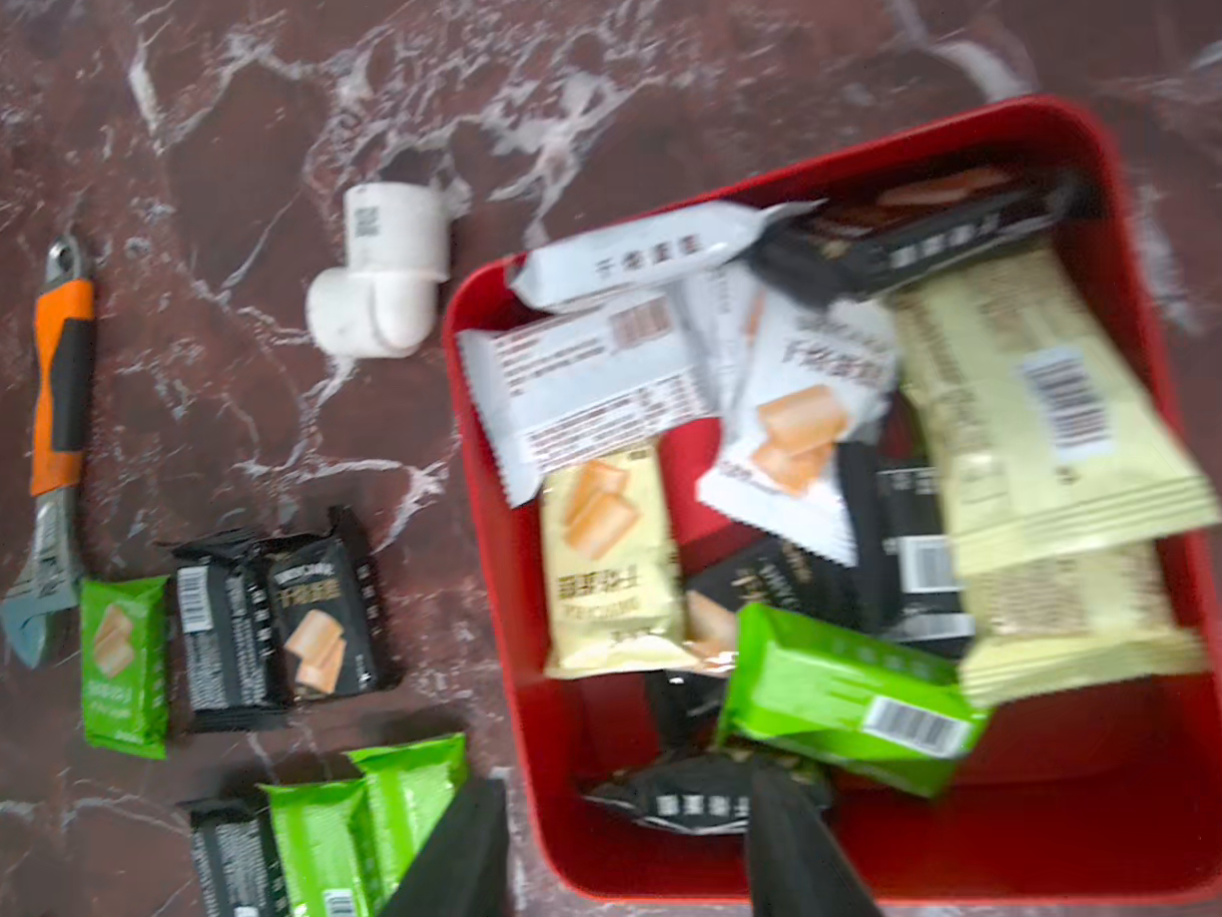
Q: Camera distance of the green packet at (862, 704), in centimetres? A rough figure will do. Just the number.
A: 20
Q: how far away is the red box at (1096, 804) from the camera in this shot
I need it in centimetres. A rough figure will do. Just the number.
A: 20
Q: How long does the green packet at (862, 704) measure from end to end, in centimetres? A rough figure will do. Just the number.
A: 7
